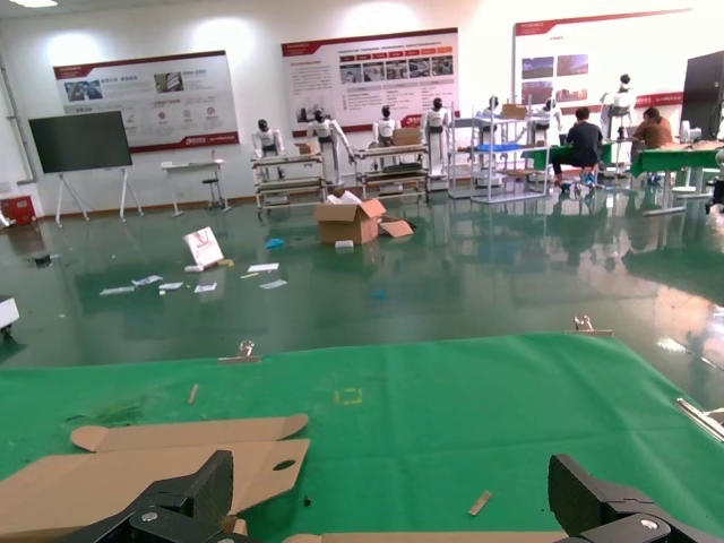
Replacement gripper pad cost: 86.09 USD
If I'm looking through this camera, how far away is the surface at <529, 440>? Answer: roughly 514 mm
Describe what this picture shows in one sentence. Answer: Two black gripper parts reach over a green-covered table with flattened cardboard on it, in a large room with a shiny green floor, scattered litter, humanoid robots along the back wall and two people seated at the right.
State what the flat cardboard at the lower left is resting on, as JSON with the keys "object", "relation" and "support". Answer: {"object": "flat cardboard", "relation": "on", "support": "green table covering"}
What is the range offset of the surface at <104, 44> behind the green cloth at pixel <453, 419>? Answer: roughly 5252 mm
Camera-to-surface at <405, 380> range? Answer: roughly 664 mm
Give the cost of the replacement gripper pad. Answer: 86.09 USD
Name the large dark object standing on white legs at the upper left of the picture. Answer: A display screen on a stand
